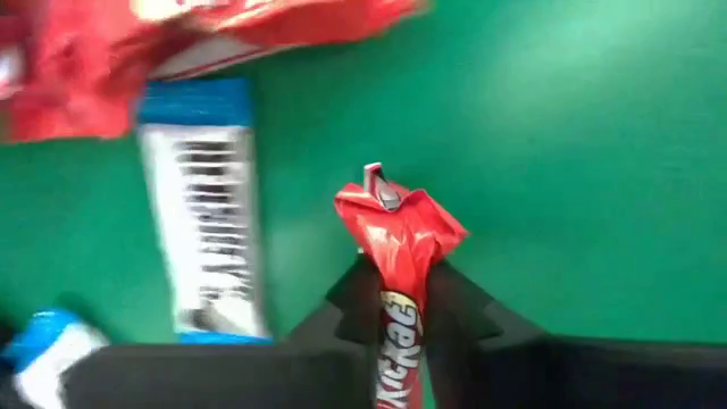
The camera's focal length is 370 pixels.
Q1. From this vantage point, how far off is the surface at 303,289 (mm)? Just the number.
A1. 128

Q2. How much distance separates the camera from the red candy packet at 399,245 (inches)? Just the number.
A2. 3.7

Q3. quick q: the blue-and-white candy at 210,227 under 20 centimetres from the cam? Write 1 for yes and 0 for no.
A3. 1

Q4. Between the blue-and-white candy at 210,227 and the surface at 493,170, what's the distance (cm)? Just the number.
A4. 8.8

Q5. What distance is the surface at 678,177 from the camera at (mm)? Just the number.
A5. 107

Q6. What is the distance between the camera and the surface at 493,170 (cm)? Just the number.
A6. 11.0

